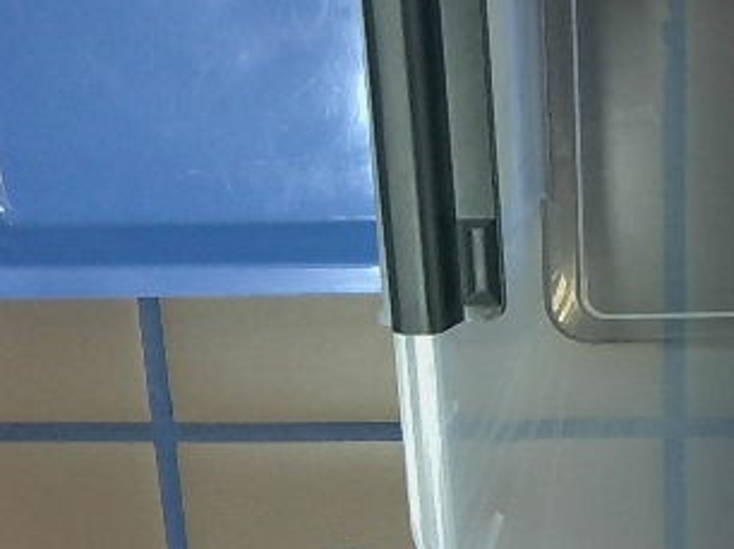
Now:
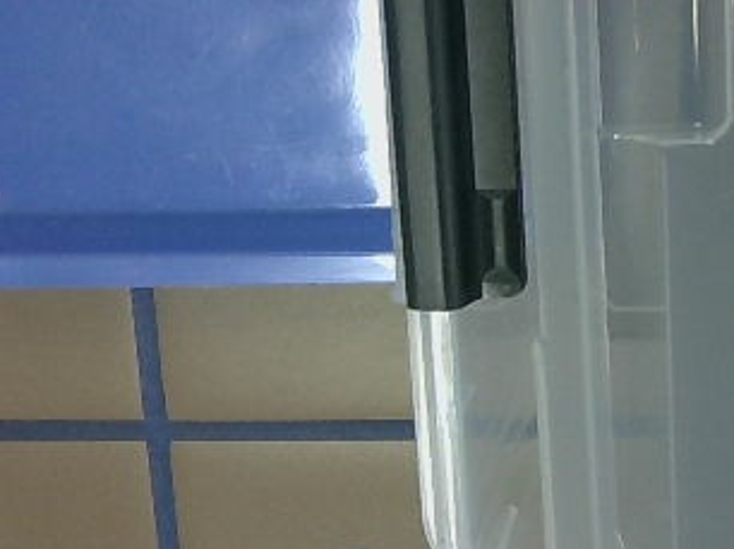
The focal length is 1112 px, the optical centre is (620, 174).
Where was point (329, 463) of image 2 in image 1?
[330, 464]
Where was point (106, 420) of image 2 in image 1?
[116, 423]
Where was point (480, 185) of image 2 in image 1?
[461, 215]
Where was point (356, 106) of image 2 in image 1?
[351, 122]
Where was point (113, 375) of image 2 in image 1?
[123, 380]
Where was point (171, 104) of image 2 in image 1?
[174, 121]
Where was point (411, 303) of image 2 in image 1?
[396, 326]
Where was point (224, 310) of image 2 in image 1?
[227, 318]
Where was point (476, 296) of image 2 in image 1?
[457, 319]
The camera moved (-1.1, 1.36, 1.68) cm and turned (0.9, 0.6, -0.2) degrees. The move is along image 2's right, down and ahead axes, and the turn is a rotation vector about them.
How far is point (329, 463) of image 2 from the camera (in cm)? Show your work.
Same point in image 1: (330, 464)
Lens distortion: small
With the camera's turn undone = (330, 464) rotated by (-0.9, -0.6, 0.2) degrees = (315, 483)
Parallax in y = 483 - 463 = 20 px
Pixels from centre = 483 - 174 = 309 px
Depth = (focal length × move down - pixels from centre × move ahead) / parallax = (1112 × 1.36 - 309 × 1.68) / 20 = (1512.32 - 519.12) / 20 = 993.2 / 20 = 49.7 cm
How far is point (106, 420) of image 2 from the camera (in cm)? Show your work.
Same point in image 1: (116, 423)
Lens distortion: small
With the camera's turn undone = (116, 423) rotated by (-0.9, -0.6, 0.2) degrees = (99, 441)
Parallax in y = 441 - 420 = 21 px
Pixels from centre = 441 - 174 = 267 px
Depth = (focal length × move down - pixels from centre × move ahead) / parallax = (1112 × 1.36 - 267 × 1.68) / 21 = (1512.32 - 448.56) / 21 = 1063.76 / 21 = 50.7 cm
